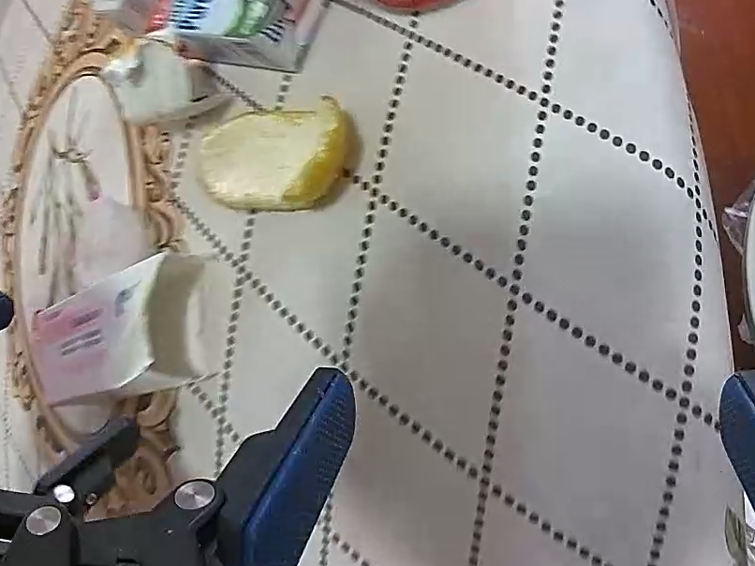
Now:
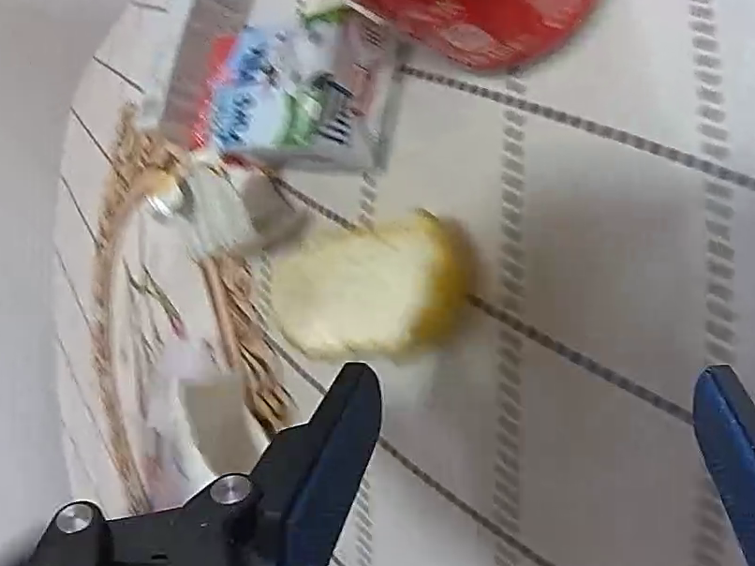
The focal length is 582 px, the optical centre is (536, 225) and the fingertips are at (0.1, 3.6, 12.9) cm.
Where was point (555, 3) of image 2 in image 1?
out of view
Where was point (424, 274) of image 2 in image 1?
[316, 150]
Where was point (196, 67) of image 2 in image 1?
out of view
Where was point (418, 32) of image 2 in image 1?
out of view
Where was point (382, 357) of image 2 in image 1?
[270, 211]
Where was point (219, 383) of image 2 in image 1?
[122, 243]
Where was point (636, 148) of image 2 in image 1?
[490, 79]
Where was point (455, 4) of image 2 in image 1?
out of view
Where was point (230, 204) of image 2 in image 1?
[176, 75]
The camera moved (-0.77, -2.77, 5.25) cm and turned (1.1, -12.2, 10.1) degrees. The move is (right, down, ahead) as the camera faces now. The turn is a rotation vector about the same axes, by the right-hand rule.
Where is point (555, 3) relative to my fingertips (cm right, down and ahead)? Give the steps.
In image 1: out of view, so can't triangulate
Estimated depth ≈ 14.5 cm
Right of the camera ≈ 0.5 cm
Down from the camera ≈ -5.8 cm
Offset = (right, down, depth) - fingertips = (0.5, -5.8, 14.5) - (0.1, 3.6, 12.9) = (0.4, -9.4, 1.6) cm
If I closed now, would that point be between the fingertips? no
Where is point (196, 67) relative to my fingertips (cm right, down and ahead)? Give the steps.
In image 1: out of view, so can't triangulate
Estimated depth ≈ 23.6 cm
Right of the camera ≈ -16.3 cm
Down from the camera ≈ -7.6 cm
Offset = (right, down, depth) - fingertips = (-16.3, -7.6, 23.6) - (0.1, 3.6, 12.9) = (-16.4, -11.2, 10.7) cm
If I closed now, would that point be between the fingertips? no
